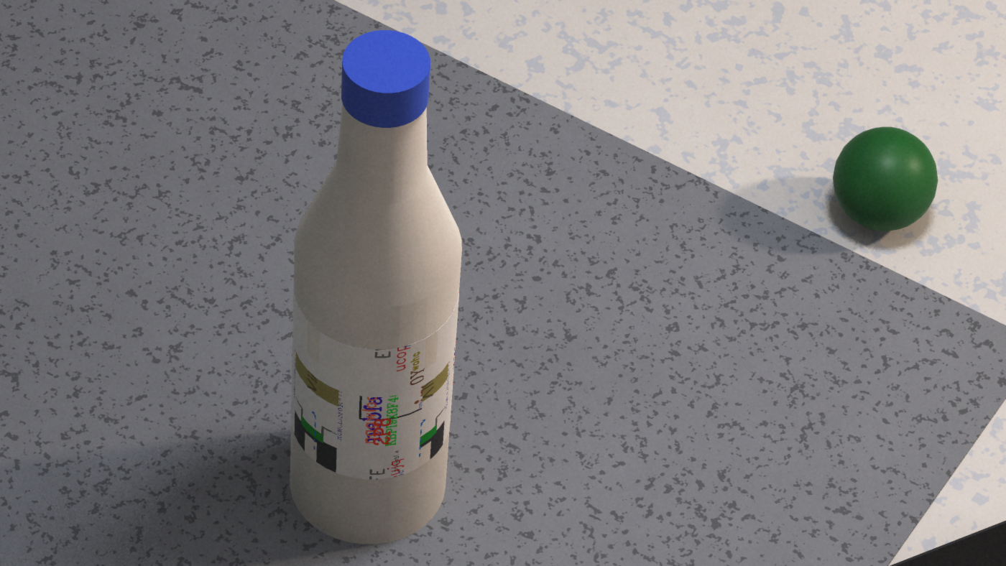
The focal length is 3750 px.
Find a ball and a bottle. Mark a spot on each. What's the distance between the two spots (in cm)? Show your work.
Ball: pixel (885, 179), depth ≈ 151.6 cm
Bottle: pixel (375, 310), depth ≈ 132.2 cm
Offset in the image plane ≈ 20.6 cm
Depth offset = 151.6 - 132.2 = 19.4 cm
Straight-line distance = sqrt(offset in the image plane^2 + depth offset^2) = sqrt(20.6^2 + 19.4^2) = 28.3 cm
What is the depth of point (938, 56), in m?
1.62
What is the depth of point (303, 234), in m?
1.33
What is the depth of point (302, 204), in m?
1.54
